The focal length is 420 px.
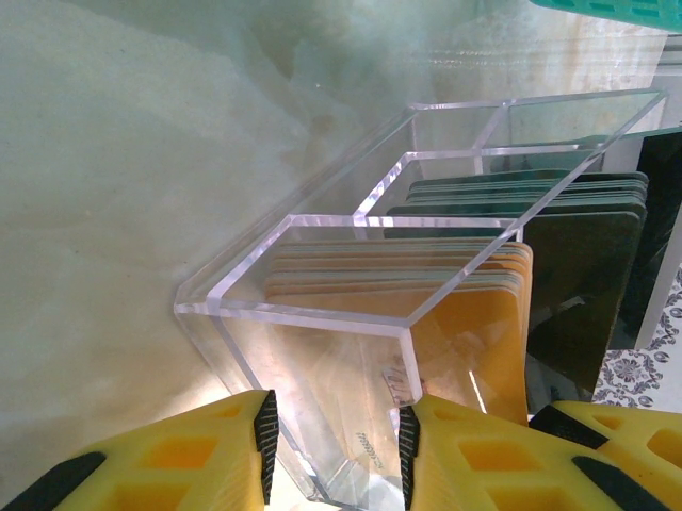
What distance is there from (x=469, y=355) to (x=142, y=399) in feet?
0.228

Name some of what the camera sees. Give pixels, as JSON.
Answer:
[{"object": "clear plastic box", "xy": [320, 310]}]

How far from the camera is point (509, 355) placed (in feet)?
0.276

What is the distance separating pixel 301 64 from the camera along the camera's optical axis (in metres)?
0.097

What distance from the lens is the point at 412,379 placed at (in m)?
0.084

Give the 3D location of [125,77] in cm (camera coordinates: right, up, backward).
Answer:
(-3.5, 3.1, -7.0)

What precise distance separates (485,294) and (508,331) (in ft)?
0.034

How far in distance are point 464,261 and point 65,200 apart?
0.071 meters

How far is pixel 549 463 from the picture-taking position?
0.200 ft

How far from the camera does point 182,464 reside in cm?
7.1

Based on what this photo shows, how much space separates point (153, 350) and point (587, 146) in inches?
4.40

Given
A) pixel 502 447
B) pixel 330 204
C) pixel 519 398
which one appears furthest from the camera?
pixel 330 204

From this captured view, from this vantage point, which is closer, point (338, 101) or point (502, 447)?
point (502, 447)

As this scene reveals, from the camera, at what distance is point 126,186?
0.245 ft

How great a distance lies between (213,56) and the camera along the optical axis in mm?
80

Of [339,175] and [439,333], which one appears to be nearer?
[439,333]

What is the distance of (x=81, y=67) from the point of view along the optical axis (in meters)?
0.065

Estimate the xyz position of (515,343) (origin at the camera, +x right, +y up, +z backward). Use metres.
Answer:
(0.036, -0.017, -0.082)
